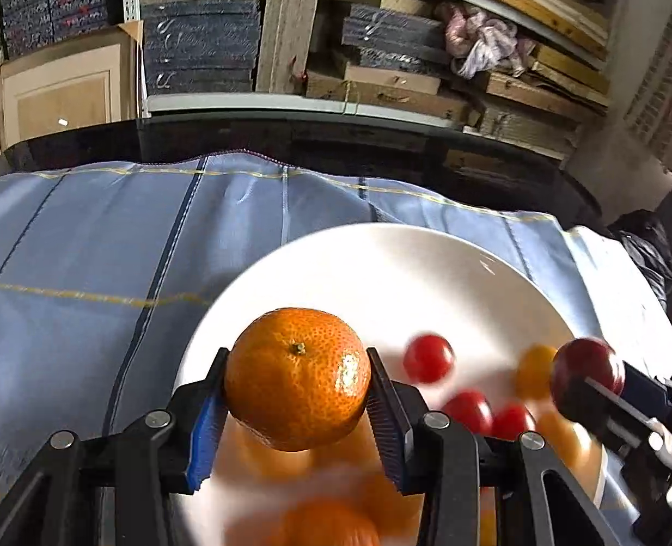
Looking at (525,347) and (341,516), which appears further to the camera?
(525,347)

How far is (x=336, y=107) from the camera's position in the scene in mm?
1072

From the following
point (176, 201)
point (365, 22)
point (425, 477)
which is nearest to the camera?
point (425, 477)

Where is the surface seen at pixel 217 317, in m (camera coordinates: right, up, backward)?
(-0.059, -0.022, -0.160)

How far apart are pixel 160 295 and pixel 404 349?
15.9cm

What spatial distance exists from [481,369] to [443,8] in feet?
4.18

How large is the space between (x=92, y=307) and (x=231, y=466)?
14.6 cm

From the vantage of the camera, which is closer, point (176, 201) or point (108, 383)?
point (108, 383)

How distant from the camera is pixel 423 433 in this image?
0.248ft

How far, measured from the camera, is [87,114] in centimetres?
77.0

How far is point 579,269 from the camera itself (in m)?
0.29

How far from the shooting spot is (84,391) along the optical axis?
0.480 ft

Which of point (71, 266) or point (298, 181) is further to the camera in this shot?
point (298, 181)

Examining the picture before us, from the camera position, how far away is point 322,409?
0.09 m

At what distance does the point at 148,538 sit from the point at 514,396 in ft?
0.71

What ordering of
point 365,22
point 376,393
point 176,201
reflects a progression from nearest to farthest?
point 376,393
point 176,201
point 365,22

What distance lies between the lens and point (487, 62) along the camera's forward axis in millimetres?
884

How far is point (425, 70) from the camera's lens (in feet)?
3.28

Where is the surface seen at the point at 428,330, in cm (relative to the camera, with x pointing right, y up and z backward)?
(6.3, -3.8, -21.7)

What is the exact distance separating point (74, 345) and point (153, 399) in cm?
7.0

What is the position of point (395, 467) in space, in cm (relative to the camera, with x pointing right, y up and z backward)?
(1.6, -4.8, -7.3)

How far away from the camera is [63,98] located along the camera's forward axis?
2.310 feet

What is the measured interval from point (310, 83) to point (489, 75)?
0.62 m
